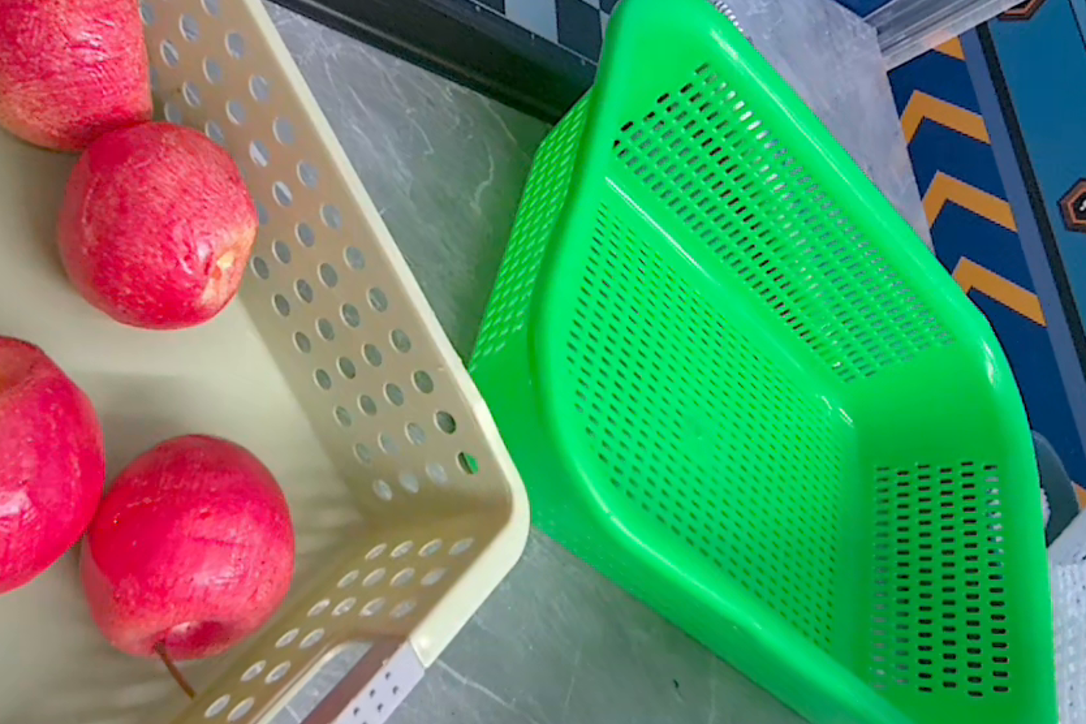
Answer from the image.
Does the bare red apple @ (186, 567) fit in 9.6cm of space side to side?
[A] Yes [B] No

A

